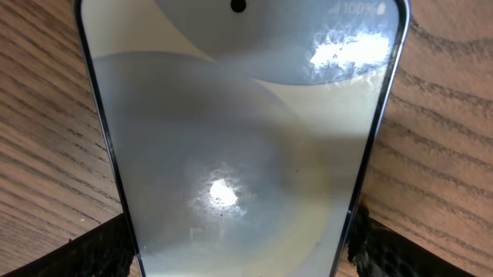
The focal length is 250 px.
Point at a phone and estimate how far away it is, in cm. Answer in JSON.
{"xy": [239, 131], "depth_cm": 7.5}
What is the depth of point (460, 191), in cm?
8.8
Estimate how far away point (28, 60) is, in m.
0.069
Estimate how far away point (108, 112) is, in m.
0.074
